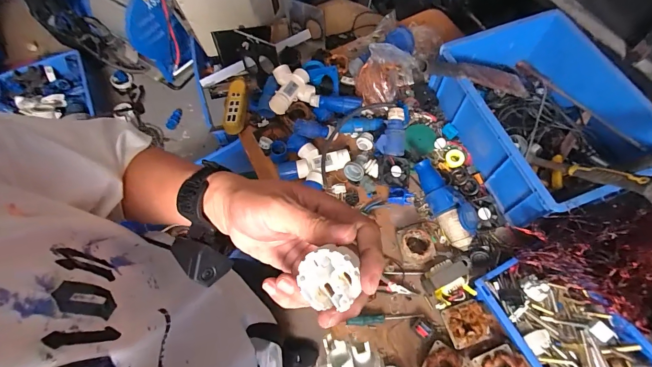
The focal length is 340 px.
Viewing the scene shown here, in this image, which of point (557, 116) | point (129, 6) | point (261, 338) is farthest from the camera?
point (129, 6)

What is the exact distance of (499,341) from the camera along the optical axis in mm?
735

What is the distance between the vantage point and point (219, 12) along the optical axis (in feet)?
4.463

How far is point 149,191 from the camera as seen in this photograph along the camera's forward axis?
13.33 inches

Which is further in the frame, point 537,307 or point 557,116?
point 557,116

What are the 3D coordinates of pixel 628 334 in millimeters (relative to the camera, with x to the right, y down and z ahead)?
(599, 298, 665)

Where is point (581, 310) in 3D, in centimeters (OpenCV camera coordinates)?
(51.5, 25.6, 67.8)

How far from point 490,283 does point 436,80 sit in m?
0.551

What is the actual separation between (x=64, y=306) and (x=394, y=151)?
2.476 feet

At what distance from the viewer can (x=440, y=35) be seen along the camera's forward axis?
108.9 cm

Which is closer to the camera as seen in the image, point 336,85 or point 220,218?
point 220,218

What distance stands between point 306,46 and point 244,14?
282 mm

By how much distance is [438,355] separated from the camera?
2.305ft

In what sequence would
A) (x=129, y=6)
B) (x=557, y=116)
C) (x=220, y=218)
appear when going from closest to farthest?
(x=220, y=218), (x=557, y=116), (x=129, y=6)

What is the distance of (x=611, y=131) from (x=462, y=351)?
25.41 inches

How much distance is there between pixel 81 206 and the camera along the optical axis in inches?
12.00

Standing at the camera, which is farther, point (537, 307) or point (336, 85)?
point (336, 85)

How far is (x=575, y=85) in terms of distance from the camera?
3.096 feet

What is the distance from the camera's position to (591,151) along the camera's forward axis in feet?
2.809

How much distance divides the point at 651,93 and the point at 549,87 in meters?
0.217

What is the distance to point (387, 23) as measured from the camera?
44.25 inches

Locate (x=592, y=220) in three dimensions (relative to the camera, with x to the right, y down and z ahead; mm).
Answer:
(516, 72, 651)

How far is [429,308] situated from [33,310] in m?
0.746
